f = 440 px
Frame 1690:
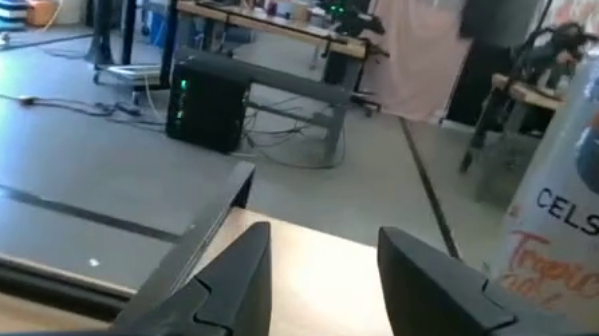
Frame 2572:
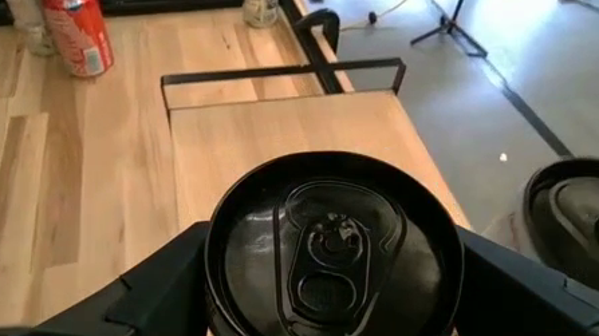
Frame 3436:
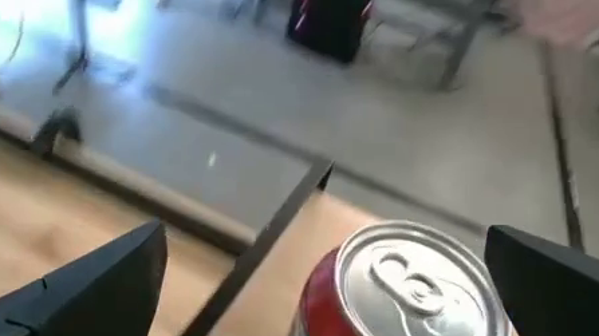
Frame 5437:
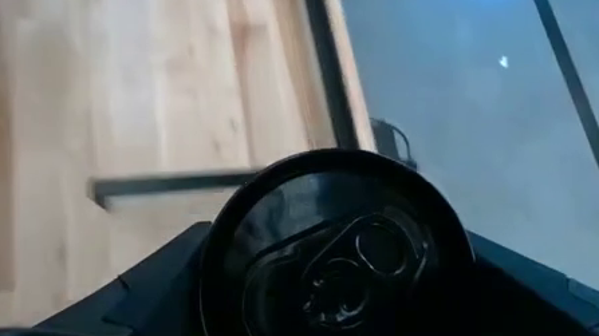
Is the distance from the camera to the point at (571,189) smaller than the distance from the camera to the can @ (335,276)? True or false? false
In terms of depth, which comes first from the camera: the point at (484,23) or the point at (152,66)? point at (152,66)
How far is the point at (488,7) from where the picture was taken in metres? 1.75
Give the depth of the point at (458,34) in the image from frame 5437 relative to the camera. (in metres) 1.68
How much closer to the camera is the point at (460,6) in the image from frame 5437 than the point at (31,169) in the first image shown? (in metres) 0.43
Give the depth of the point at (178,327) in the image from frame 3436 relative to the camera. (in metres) 0.39
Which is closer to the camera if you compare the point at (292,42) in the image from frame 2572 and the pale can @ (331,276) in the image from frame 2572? pale can @ (331,276) in the image from frame 2572
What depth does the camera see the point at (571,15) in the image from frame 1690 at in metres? 3.74
